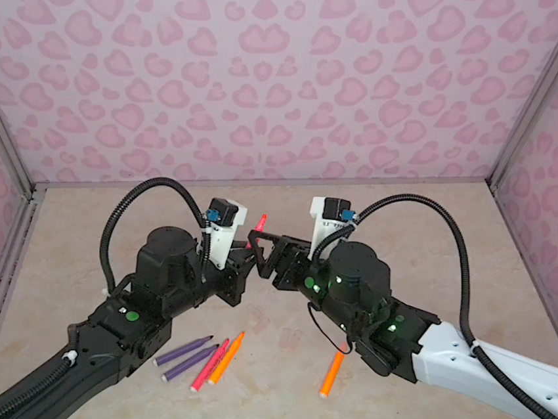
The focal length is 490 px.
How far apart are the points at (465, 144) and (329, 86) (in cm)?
39.0
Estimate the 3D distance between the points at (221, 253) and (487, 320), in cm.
63.9
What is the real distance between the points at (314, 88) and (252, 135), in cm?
18.1
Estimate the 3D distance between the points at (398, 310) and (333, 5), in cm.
61.8
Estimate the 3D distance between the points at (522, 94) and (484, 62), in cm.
13.1
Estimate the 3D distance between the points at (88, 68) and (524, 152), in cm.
100.4
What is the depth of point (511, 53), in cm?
100.4
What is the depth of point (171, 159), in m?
1.214
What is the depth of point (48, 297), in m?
1.036
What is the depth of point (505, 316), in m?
0.995
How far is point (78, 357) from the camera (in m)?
0.521
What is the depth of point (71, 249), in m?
1.120
